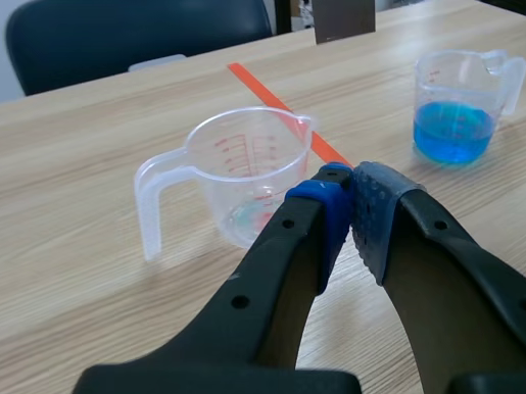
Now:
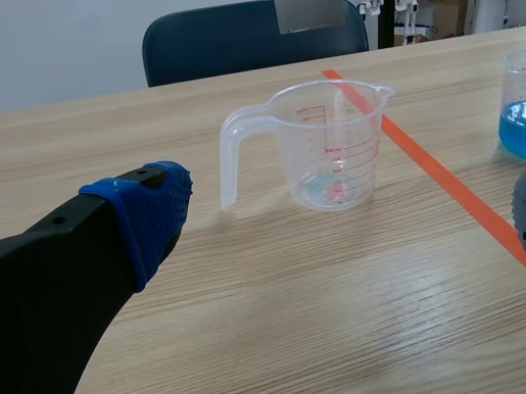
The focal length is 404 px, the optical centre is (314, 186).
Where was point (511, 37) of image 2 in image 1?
[407, 16]
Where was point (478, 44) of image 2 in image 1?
[379, 26]
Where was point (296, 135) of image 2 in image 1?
[223, 187]
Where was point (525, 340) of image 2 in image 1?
hidden
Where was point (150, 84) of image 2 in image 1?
[26, 90]
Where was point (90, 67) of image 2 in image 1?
out of view
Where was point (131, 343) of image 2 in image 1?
out of view
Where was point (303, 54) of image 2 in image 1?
[202, 41]
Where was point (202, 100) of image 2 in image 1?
[97, 112]
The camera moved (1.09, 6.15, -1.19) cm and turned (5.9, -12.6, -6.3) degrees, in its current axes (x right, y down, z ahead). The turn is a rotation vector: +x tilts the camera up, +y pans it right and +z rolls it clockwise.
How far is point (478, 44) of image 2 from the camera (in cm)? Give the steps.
Match in image 1: (379, 26)
Lens distortion: small
Without the rotation = (379, 26) rotated by (-5.9, 12.6, 6.3) degrees = (487, 77)
Disparity in y = 77 - 44 = 33 px
Pixels from centre = 77 - 186 = -109 px
Depth = (focal length * move down - pixels from centre * move ahead) / disparity = (404 * 6.15 - (-109) * (-1.19)) / 33 = (2484.6 - 129.71) / 33 = 2354.89 / 33 = 71.4 cm
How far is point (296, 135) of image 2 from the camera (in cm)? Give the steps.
Match in image 1: (223, 187)
Lens distortion: small
Without the rotation = (223, 187) rotated by (-5.9, 12.6, 6.3) degrees = (311, 223)
Disparity in y = 223 - 135 = 88 px
Pixels from centre = 223 - 186 = 37 px
Depth = (focal length * move down - pixels from centre * move ahead) / disparity = (404 * 6.15 - 37 * (-1.19)) / 88 = (2484.6 - (-44.03)) / 88 = 2528.63 / 88 = 28.7 cm
